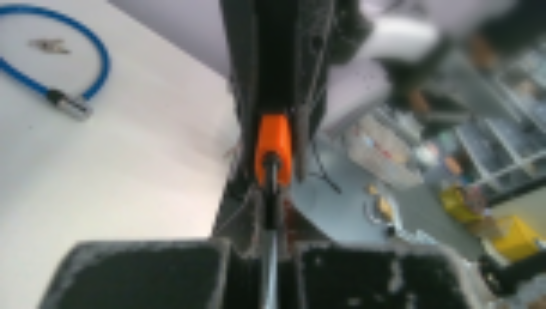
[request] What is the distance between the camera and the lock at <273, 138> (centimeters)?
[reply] 15.0 centimetres.
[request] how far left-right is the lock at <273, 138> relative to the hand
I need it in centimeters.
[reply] Right: 0.1 centimetres.
